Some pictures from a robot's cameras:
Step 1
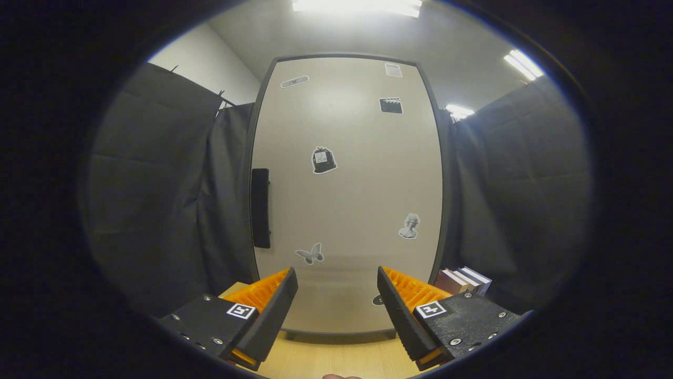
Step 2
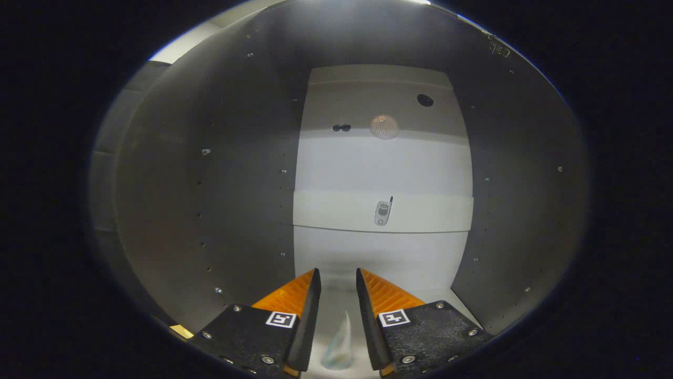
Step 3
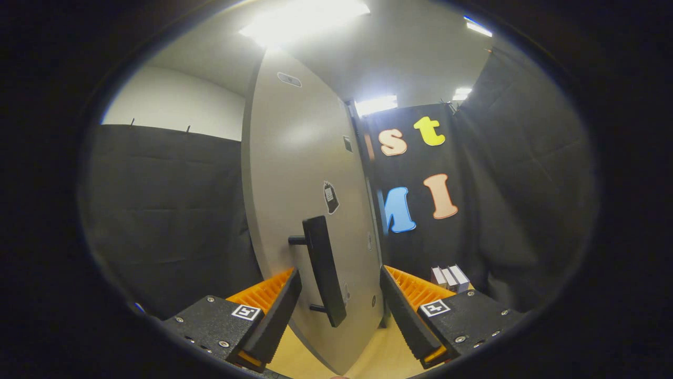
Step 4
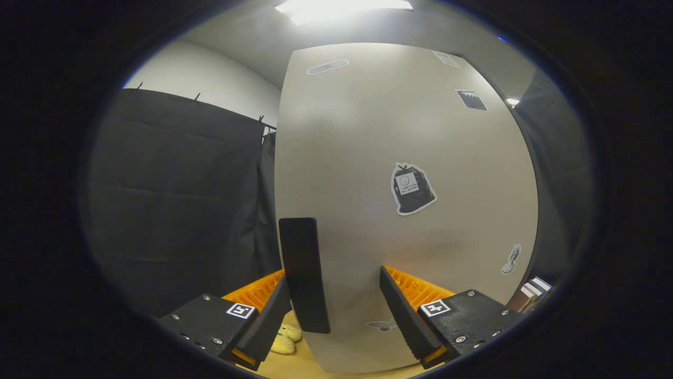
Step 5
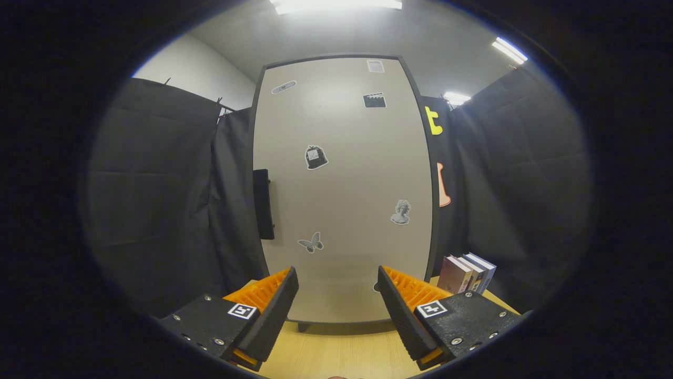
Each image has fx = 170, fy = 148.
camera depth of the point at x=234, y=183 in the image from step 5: 88.6 cm
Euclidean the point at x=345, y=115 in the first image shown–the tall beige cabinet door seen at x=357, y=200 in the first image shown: 16.0 cm
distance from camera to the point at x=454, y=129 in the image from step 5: 88.4 cm
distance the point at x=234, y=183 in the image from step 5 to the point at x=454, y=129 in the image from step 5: 145.3 cm
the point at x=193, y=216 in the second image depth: 10.8 cm
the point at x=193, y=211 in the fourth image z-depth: 58.5 cm
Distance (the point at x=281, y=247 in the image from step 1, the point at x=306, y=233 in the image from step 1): 5.2 cm
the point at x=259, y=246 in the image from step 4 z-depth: 85.1 cm
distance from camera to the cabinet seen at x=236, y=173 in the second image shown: 16.4 cm
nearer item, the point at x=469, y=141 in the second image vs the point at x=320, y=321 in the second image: The point at x=320, y=321 in the second image
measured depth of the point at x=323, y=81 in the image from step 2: 31.3 cm
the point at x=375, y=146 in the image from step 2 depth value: 29.2 cm
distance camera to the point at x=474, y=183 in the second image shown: 25.0 cm
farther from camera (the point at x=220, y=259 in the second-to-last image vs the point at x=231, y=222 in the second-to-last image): The point at x=231, y=222 in the second-to-last image
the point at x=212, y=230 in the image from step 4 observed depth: 66.6 cm
